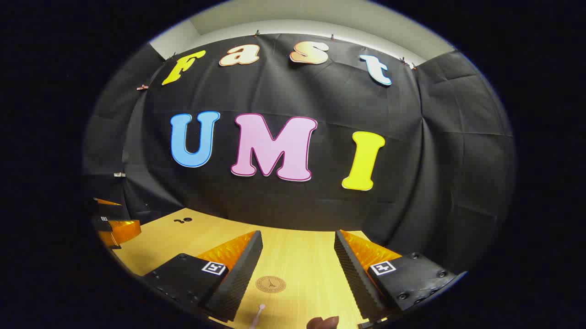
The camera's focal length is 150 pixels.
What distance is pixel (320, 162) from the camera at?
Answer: approx. 633 millimeters
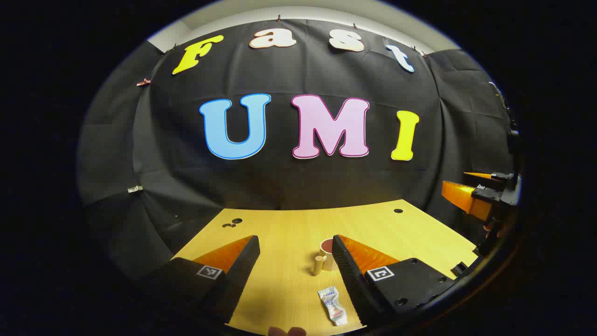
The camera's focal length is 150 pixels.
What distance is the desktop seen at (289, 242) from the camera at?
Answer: approx. 492 millimeters
